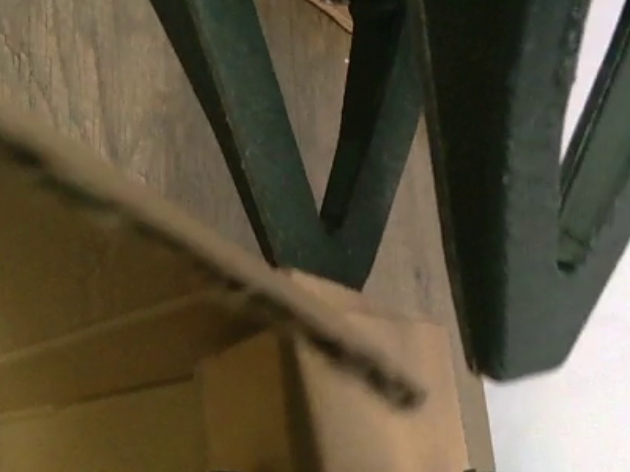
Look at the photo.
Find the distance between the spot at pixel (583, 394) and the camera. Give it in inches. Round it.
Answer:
20
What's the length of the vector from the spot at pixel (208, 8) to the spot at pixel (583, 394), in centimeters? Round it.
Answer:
50
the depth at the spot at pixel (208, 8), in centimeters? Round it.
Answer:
9
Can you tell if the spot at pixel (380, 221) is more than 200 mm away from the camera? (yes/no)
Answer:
No
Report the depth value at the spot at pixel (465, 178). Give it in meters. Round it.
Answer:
0.06
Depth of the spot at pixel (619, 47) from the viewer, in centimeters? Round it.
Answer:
8
